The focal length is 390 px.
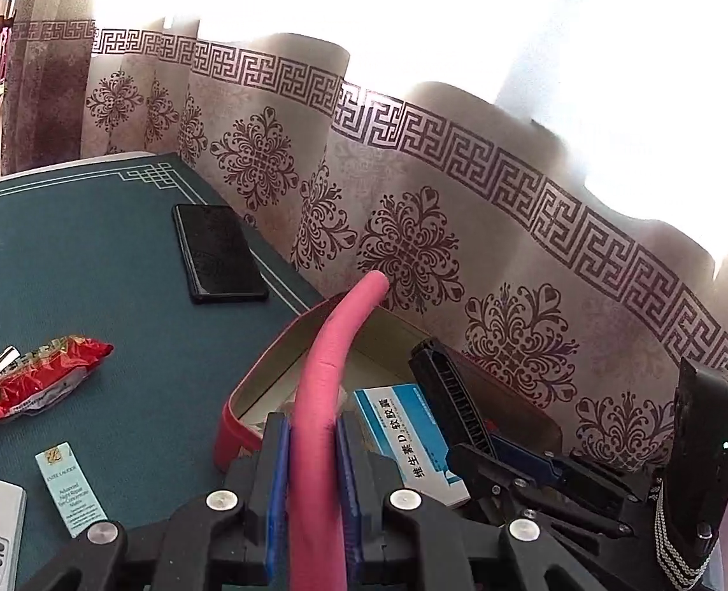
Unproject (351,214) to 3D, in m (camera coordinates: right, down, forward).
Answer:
(-0.011, -0.076, 0.361)

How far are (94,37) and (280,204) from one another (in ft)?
1.591

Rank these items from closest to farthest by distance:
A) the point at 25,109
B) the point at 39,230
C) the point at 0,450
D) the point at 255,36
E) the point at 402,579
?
the point at 402,579 < the point at 0,450 < the point at 39,230 < the point at 255,36 < the point at 25,109

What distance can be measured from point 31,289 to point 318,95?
0.358m

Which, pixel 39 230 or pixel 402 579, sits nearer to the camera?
pixel 402 579

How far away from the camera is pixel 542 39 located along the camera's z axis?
25.7 centimetres

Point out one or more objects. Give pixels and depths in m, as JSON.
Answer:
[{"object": "small teal carton", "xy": [71, 488], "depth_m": 0.147}, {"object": "red snack packet", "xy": [42, 373], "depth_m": 0.187}, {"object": "long pink foam roller", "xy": [324, 472], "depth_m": 0.102}, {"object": "green felt-topped table", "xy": [14, 256], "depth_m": 0.261}, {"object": "black phone", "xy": [218, 253], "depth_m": 0.382}]

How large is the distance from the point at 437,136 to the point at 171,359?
308 millimetres

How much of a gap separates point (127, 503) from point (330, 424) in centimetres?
16.4

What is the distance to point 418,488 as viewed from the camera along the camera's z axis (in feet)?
0.793

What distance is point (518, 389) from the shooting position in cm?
32.4

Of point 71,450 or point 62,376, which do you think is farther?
point 62,376

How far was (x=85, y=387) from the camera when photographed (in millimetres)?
218

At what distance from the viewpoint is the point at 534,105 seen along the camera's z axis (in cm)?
28.1

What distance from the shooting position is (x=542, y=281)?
0.948ft

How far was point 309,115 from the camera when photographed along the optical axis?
417 mm

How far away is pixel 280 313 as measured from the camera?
0.367 metres

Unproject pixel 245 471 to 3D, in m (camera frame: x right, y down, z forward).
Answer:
(-0.028, 0.043, 0.085)
